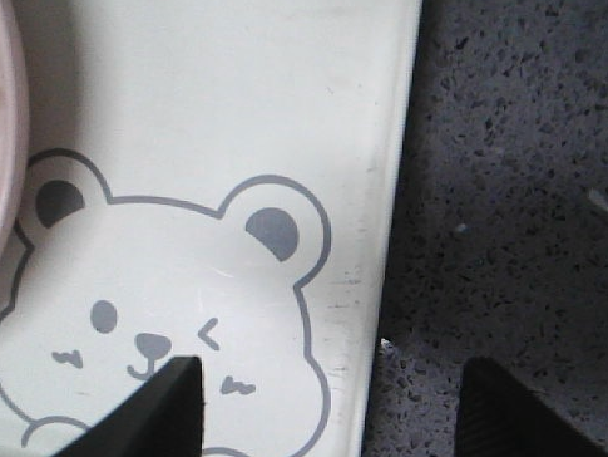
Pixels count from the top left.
Operator: how much the gripper must go left-right, up-down and front-back for touching the tray at x=218, y=107?
Robot: left: 3.2 centimetres; up: 4.4 centimetres; forward: 8.3 centimetres
Operator: how far do I still have to push forward to be even with the bear at x=127, y=283
Robot: around 7.9 centimetres
Operator: side-to-side offset of the bear at x=127, y=283 from fingertips
Robot: left: 6.4 centimetres
